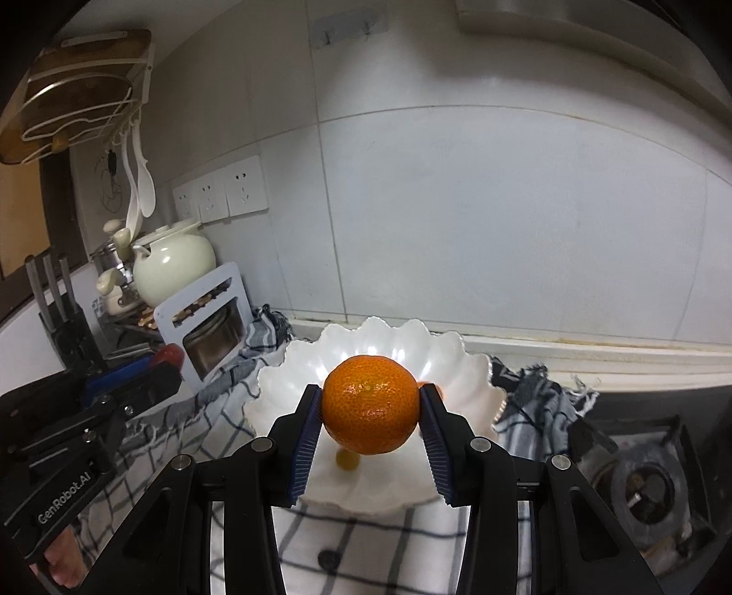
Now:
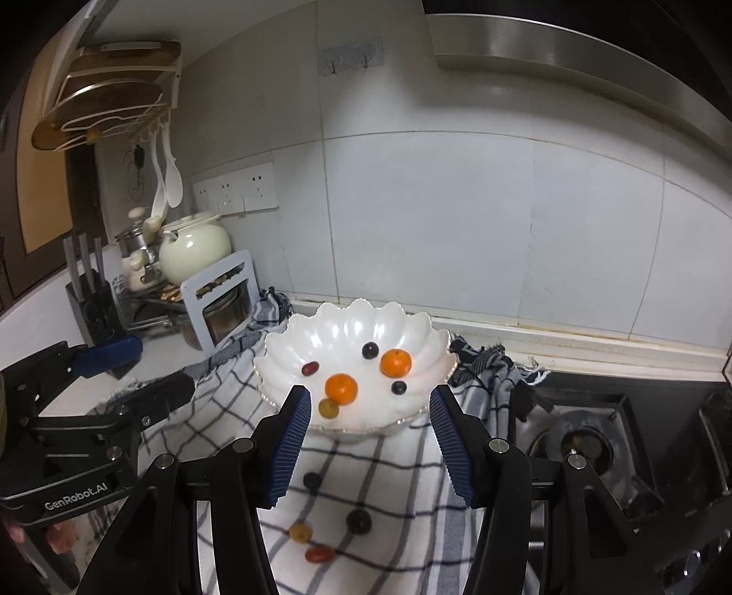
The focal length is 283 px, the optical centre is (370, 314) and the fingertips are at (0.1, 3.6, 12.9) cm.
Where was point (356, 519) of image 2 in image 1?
out of view
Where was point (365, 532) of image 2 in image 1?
out of view
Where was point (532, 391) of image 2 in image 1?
[592, 428]
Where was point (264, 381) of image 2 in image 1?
[260, 428]
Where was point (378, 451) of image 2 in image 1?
[408, 520]
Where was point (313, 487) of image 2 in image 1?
[330, 568]
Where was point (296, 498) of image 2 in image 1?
[311, 581]
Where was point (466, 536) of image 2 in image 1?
out of view
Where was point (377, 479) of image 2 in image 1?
[411, 556]
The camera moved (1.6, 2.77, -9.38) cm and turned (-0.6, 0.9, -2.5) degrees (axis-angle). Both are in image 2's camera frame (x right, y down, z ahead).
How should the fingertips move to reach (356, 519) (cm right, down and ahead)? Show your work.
In image 1: out of view, so can't triangulate
Depth ≈ 22.6 cm
Right of the camera ≈ -1.3 cm
Down from the camera ≈ 20.3 cm
From the fingertips = (right, down, depth) − fingertips = (-1.3, 20.3, 22.6) − (0.1, 3.6, 12.9) = (-1.4, 16.7, 9.7) cm
Between the fingers? no
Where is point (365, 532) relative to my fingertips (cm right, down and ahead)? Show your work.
In image 1: out of view, so can't triangulate
Depth ≈ 21.9 cm
Right of the camera ≈ -0.4 cm
Down from the camera ≈ 21.5 cm
From the fingertips = (right, down, depth) − fingertips = (-0.4, 21.5, 21.9) − (0.1, 3.6, 12.9) = (-0.5, 17.9, 9.0) cm
Between the fingers? no
